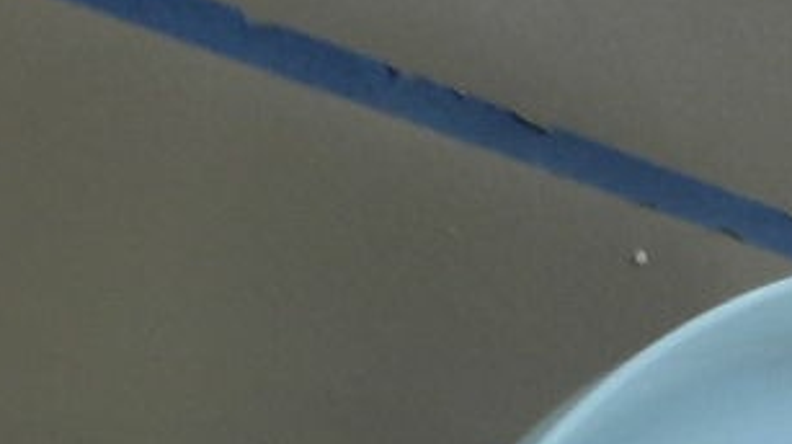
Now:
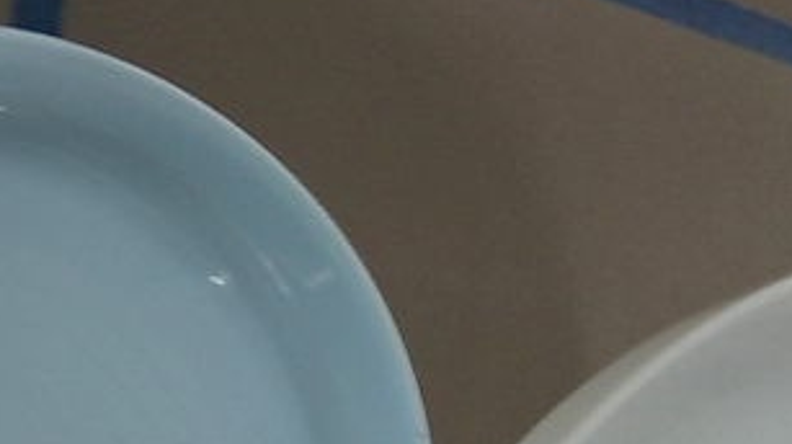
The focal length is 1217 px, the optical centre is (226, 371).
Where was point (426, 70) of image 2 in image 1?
out of view
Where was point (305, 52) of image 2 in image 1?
out of view
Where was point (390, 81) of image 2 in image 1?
out of view
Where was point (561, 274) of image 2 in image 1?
out of view
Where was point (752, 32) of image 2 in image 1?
out of view
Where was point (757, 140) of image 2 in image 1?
out of view
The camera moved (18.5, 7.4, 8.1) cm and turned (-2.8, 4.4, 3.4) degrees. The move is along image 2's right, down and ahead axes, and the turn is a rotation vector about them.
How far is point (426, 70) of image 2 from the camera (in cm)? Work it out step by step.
In image 1: out of view, so can't triangulate
Depth ~ 26.0 cm
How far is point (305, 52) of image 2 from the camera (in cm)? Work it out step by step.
In image 1: out of view, so can't triangulate
Depth ~ 24.6 cm
